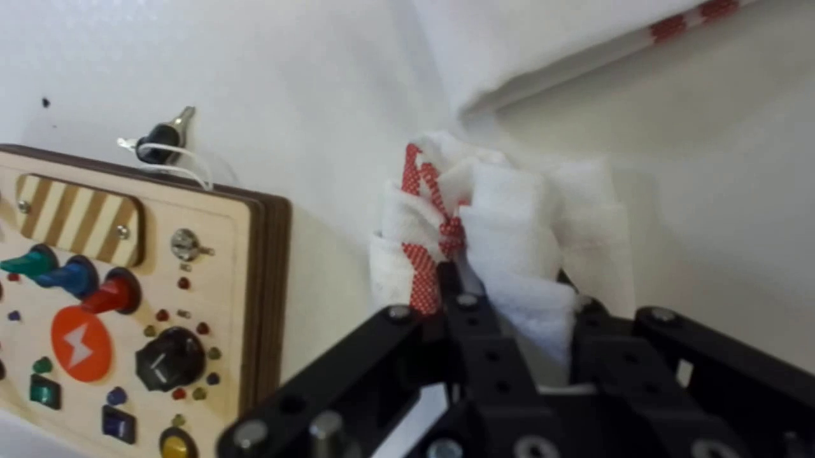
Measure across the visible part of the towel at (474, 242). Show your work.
True span: about 8.6 cm
Endpoints: (380, 227), (631, 268)
Span in pixels = sqrt((631 - 380)^2 + (268 - 227)^2) = 254 px
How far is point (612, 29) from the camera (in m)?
0.143
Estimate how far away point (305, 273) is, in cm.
21.8
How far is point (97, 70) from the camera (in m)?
0.247
